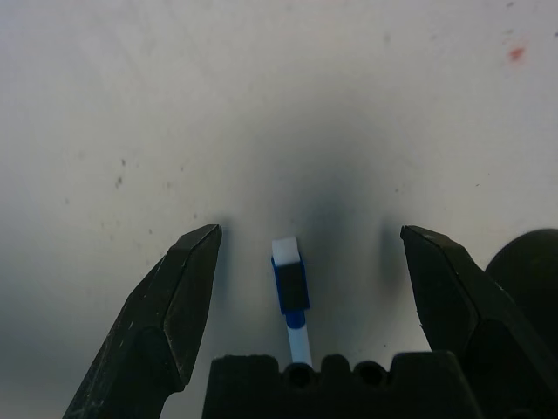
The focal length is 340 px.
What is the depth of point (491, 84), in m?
0.140
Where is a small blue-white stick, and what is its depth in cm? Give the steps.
Location: (288, 264)
Opposite edges: (280, 305), (308, 300)
Apparent span = √((308 - 280)² + (305 - 300)²) = 28 px
True span ≈ 1.3 cm
Depth = focal length × true span / apparent span = 340 × 1.3 / 28 = 15.8 cm
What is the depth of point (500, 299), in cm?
8.1
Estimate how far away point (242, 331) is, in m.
0.165
